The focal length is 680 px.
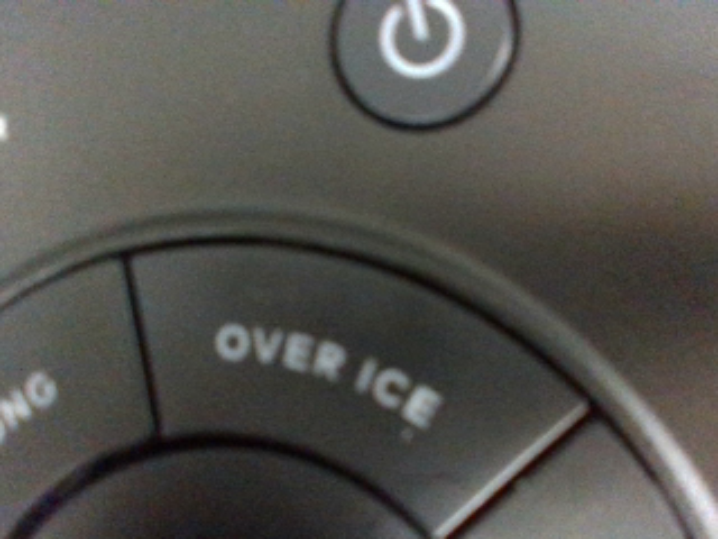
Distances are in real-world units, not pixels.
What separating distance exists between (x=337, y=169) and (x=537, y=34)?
0.051 ft

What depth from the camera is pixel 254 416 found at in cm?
4.6

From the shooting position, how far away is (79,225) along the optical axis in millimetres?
49

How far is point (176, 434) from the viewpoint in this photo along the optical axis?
0.047 metres

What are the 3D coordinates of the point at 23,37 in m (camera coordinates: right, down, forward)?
(-0.026, -0.017, 0.051)

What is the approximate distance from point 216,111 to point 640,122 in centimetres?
2.8

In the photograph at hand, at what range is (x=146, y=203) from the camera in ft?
0.159

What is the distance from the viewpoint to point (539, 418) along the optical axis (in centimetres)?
4.2

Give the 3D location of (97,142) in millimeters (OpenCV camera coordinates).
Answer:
(-20, -9, 50)

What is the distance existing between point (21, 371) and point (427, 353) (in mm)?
29

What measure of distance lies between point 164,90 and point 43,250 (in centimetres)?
1.4

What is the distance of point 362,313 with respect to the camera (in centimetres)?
4.5

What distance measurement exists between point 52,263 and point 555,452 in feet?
0.120

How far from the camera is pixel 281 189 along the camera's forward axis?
0.154 ft

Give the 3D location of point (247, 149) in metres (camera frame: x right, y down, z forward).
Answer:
(-0.008, -0.008, 0.048)

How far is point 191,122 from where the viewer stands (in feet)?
0.159

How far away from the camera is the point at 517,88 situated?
0.044 metres
